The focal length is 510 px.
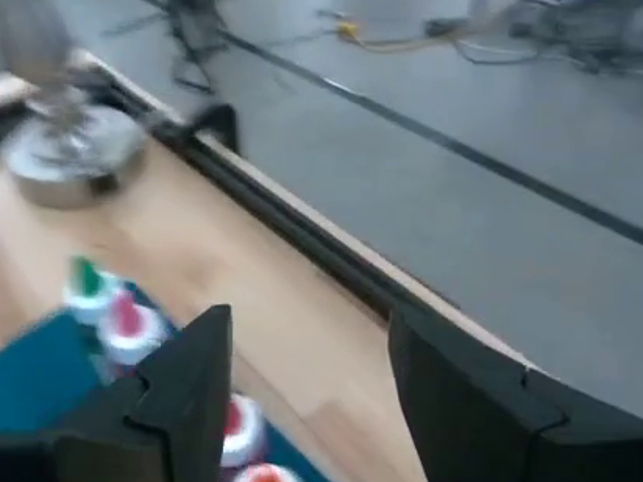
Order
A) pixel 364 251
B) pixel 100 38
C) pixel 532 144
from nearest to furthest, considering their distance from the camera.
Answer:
pixel 364 251 → pixel 532 144 → pixel 100 38

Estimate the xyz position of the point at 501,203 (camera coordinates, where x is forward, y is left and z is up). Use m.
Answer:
(1.838, -0.618, 0.131)

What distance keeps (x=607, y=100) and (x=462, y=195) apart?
104.6cm

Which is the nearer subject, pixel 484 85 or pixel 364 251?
pixel 364 251

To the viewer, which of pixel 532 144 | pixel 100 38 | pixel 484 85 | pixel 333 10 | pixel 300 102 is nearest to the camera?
pixel 532 144

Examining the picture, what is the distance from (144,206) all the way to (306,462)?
29.4 centimetres

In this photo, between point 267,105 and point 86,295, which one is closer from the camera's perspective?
point 86,295

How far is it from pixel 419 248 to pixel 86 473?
1651 mm

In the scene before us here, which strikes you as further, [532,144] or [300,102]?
[300,102]

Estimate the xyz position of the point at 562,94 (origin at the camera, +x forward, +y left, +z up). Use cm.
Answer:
(241.5, -108.1, 66.5)

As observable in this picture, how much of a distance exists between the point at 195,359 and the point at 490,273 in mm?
1611

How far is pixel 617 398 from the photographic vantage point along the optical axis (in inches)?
52.12

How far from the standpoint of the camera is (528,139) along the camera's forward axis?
7.022 feet

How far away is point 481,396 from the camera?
73 mm

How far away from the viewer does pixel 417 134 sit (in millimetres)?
2123

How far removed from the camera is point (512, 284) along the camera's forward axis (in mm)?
1572

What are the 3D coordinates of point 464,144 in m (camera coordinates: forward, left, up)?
(2.091, -0.561, 0.386)

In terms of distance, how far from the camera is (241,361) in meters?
0.341

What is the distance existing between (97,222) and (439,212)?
1483 millimetres

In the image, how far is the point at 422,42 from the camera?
2735 millimetres

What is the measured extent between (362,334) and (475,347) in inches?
11.05

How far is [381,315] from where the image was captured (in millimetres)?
375

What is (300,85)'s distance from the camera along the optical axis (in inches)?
94.02
